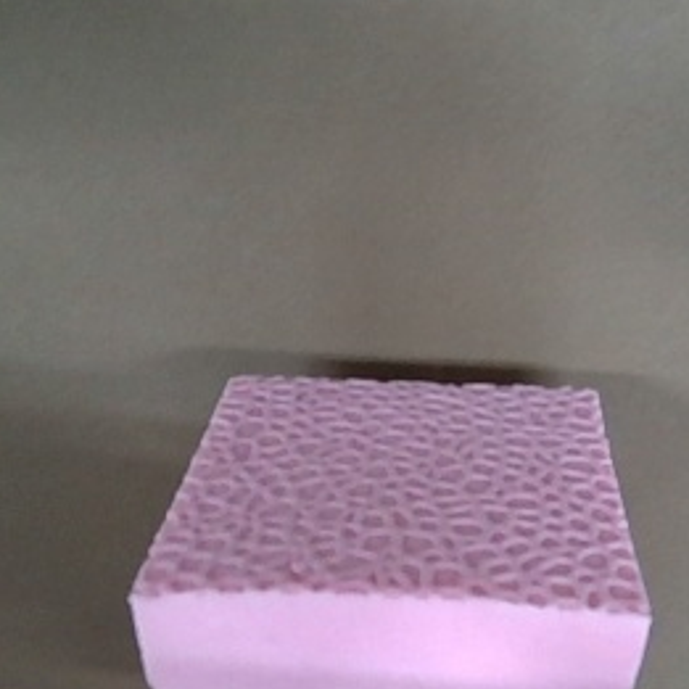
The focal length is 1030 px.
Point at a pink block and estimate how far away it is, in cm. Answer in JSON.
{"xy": [394, 608], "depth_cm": 11.6}
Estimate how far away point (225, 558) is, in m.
0.12
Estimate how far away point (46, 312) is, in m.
0.18
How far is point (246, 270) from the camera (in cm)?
18.1
